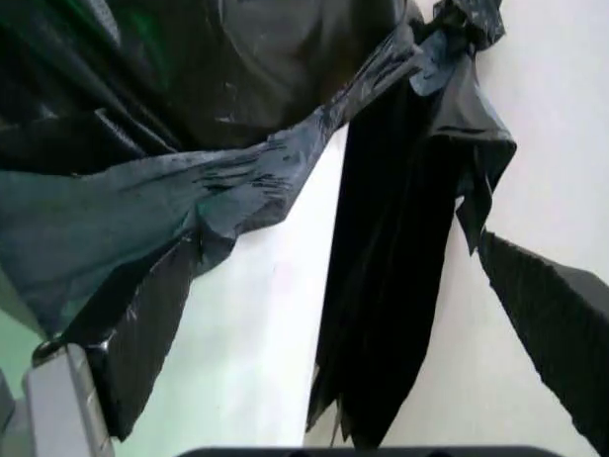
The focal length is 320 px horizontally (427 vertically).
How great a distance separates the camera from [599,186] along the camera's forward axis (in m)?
0.360

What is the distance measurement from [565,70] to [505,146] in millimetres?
166

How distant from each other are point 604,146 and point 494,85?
0.126m

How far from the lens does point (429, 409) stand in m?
0.412

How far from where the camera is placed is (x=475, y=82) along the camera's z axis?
1.063 feet

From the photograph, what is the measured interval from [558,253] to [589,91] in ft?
0.466

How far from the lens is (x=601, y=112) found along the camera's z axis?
360mm

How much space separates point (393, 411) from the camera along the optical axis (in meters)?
0.334

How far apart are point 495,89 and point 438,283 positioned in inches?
8.28

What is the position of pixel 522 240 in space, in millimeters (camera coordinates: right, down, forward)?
(261, 11, 383)

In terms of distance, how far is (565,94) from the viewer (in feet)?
1.219

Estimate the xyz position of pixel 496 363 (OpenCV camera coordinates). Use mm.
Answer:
(234, 124, 389)

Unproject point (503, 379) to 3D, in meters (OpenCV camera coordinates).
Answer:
(0.241, 0.137, 0.386)

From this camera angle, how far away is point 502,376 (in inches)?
15.21

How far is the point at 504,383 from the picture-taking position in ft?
1.265

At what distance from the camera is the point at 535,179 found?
37.9 centimetres

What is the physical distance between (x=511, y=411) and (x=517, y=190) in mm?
200

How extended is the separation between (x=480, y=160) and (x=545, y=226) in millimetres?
149
